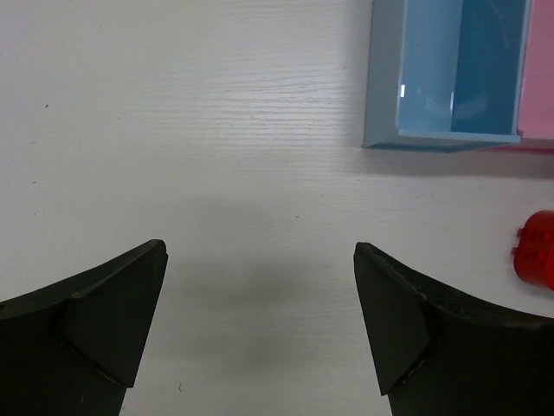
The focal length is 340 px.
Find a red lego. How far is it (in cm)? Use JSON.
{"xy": [538, 250], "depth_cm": 25.7}
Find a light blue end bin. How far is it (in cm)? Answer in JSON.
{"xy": [454, 73], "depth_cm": 26.6}
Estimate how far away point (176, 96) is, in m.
0.27
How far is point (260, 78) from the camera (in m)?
0.27
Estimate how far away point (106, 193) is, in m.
0.27
